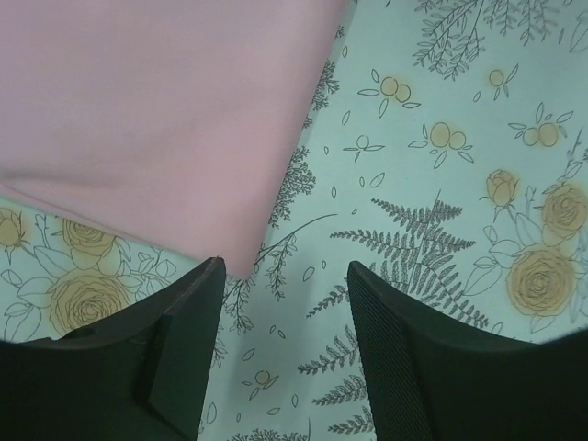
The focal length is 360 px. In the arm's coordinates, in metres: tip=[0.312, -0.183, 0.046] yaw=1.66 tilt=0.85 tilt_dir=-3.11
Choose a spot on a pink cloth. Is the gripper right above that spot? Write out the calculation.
Pink cloth: at (152, 114)
Spot straight below the gripper: (279, 257)
Gap right in the image ≈ -0.063 m
Gap up in the image ≈ 0.070 m
Image right, in the arm's axes = (cos(yaw), sin(yaw)) = (cos(1.66), sin(1.66)) = (-0.089, 0.996)
Image up, in the arm's axes = (-sin(yaw), cos(yaw)) = (-0.996, -0.089)
Move = gap right · image right + gap up · image up = -0.063 · (-0.089, 0.996) + 0.070 · (-0.996, -0.089) = (-0.064, -0.069) m
Target = tip + move = (0.312, -0.183) + (-0.064, -0.069) = (0.248, -0.252) m
Distance to move = √((-0.064)² + (-0.069)²) = 0.094 m
Lined up (within 0.02 m)? 0.094 ≥ 0.02, so no
